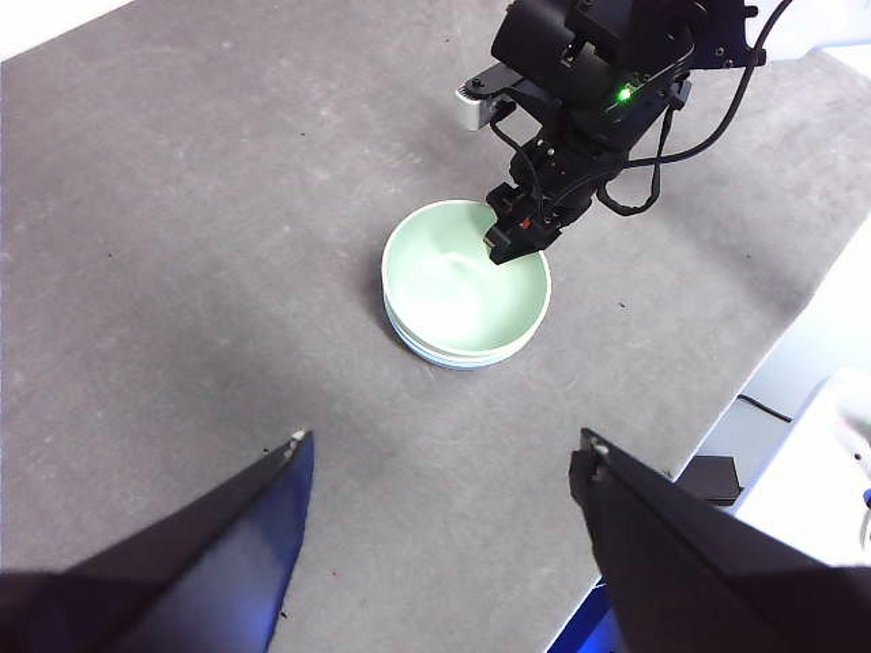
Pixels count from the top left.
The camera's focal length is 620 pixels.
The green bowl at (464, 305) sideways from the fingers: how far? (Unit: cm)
1.7 centimeters right
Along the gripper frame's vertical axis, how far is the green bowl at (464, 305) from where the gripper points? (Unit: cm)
10.5 centimeters down
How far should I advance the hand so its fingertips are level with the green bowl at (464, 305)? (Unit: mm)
414 millimeters
